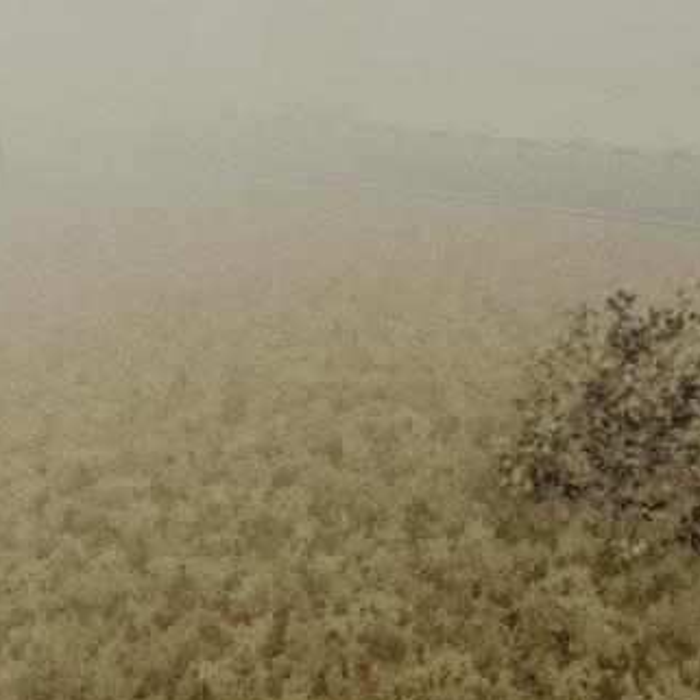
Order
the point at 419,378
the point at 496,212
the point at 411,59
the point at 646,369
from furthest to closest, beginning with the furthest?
the point at 411,59 → the point at 496,212 → the point at 419,378 → the point at 646,369

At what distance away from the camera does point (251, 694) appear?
25.9ft

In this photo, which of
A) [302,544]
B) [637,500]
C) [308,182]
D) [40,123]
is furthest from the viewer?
[40,123]

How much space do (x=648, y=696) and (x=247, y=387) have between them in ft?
24.6

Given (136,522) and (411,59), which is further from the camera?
(411,59)

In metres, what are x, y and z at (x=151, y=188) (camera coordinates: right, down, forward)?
(-7.19, -5.95, 24.92)

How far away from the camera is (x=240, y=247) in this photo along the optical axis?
1897 cm

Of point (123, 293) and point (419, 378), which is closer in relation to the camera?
point (419, 378)

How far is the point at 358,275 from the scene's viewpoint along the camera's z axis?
1762 cm

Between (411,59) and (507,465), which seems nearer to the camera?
(507,465)

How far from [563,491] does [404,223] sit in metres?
12.3

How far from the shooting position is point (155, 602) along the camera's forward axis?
850 centimetres

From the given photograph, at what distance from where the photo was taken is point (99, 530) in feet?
32.8

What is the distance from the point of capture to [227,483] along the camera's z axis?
10.6 meters

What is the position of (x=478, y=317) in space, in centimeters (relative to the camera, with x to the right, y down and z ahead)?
(284, -79, 1535)

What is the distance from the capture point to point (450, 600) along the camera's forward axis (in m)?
8.83

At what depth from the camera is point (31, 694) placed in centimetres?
775

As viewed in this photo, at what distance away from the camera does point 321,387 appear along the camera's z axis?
1299 cm

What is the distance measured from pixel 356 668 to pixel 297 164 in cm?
2295

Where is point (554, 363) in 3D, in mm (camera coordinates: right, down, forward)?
(2701, 127, 9210)

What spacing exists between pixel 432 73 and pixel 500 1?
14.1 meters
